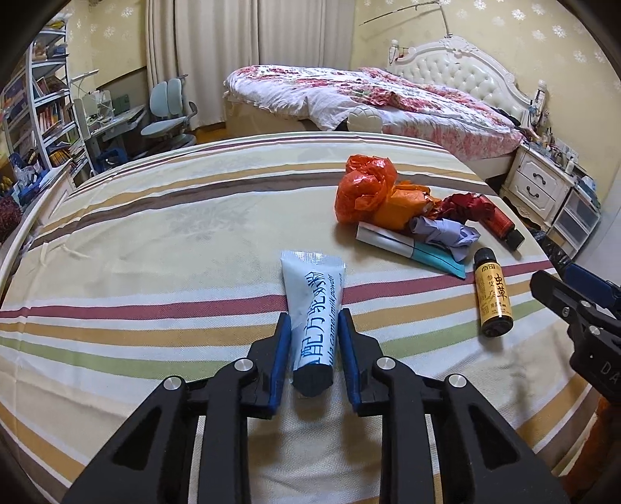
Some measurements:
If you measured straight from the orange bag at pixel 367,181 to the white packet at pixel 313,277 with a ruler, what would you get in centimeters? Just the number.
Answer: 8.3
Give your best guess for how wide the orange bag at pixel 367,181 is. Answer in centimeters. Just the number.
Answer: 3.5
Report the depth value at the cloth at pixel 453,235. Answer in centimeters. Just the number.
Answer: 16.2
Which is further off, the orange bag at pixel 367,181 or the white packet?
Answer: orange bag
